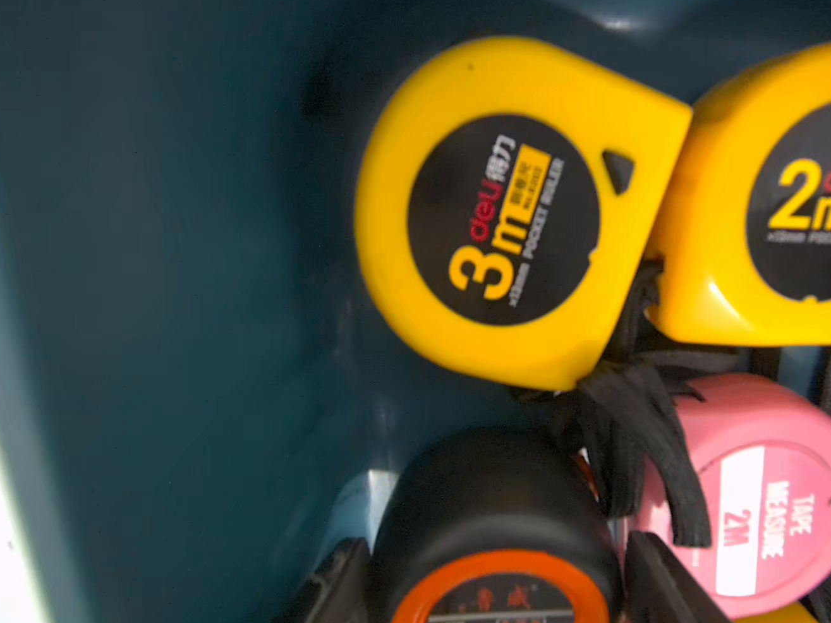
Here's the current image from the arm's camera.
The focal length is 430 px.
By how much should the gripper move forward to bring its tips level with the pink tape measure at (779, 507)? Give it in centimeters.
Still 0.8 cm.
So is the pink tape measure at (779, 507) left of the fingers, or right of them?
Right, no doubt.
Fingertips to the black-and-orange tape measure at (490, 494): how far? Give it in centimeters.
The black-and-orange tape measure at (490, 494) is 2.2 cm away.
